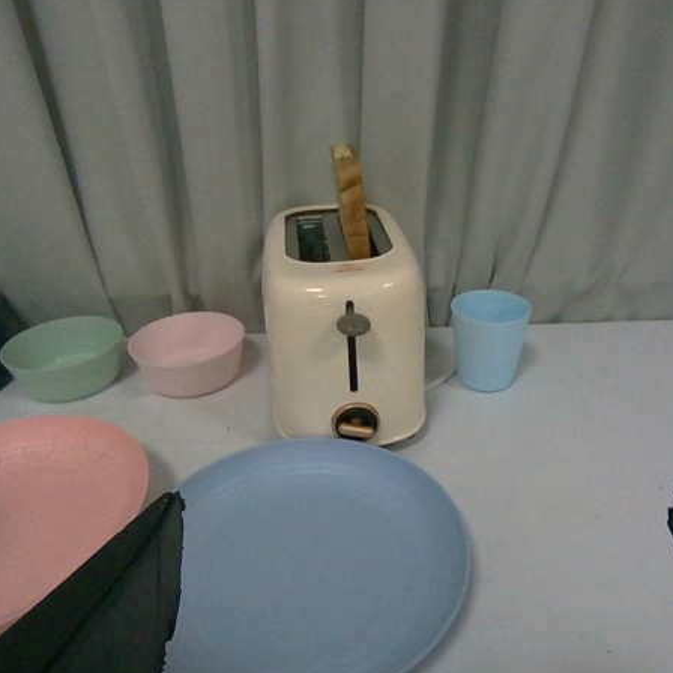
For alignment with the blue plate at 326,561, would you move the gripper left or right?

Left.

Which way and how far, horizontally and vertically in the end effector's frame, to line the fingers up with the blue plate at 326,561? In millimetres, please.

Left: 28 millimetres; down: 255 millimetres.

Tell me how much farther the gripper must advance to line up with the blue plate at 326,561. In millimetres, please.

~212 millimetres.

